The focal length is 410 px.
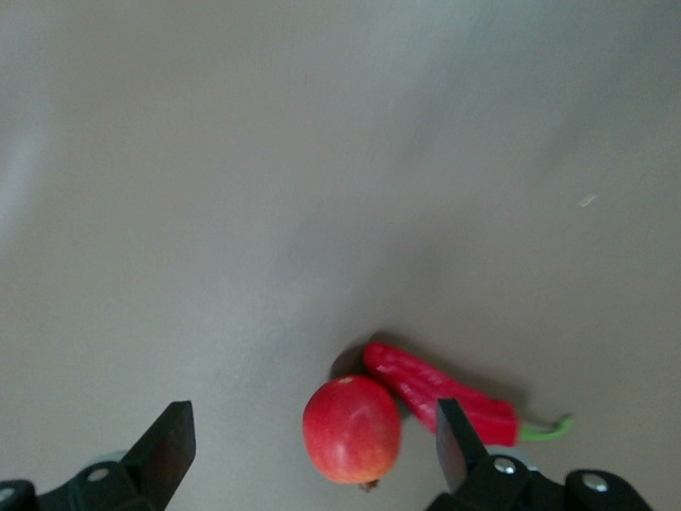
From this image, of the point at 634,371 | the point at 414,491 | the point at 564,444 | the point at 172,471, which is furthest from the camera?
the point at 414,491

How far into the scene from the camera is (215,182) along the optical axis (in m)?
0.31

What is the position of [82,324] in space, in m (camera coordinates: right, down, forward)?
(-0.232, 0.060, 0.363)

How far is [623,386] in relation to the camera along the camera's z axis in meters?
0.30

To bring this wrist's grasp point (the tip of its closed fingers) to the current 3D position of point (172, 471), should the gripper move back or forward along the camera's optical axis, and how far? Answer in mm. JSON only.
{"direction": "back", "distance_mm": 35}

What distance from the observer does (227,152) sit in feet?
1.00

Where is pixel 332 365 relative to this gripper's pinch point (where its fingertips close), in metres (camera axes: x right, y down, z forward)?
(0.002, 0.028, 0.171)

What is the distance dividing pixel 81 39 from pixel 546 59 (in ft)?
1.06

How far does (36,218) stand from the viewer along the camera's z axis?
0.34 metres

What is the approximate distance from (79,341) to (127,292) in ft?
0.24

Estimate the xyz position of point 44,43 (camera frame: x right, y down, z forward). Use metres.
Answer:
(-0.221, -0.158, 0.301)

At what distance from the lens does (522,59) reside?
0.844 feet

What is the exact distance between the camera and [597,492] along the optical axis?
9.2 cm

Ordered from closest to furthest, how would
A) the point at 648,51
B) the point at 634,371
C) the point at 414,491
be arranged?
the point at 648,51, the point at 634,371, the point at 414,491

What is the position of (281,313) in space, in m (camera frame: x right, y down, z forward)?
(-0.050, 0.045, 0.331)

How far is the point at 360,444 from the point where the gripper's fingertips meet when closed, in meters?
0.12

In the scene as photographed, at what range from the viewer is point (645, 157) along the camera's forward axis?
0.855ft

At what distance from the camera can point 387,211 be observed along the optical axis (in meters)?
0.30

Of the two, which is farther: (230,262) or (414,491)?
(414,491)

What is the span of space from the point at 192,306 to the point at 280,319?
76 mm

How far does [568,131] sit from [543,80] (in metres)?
0.04

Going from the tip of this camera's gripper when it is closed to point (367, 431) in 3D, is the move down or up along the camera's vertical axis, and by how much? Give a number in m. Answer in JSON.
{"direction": "down", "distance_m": 0.054}

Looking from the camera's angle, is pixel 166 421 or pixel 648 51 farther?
pixel 648 51

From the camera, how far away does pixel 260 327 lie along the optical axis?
0.34 m

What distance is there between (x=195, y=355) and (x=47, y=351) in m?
0.15

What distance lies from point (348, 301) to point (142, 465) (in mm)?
217

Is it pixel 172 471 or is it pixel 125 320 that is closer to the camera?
pixel 172 471
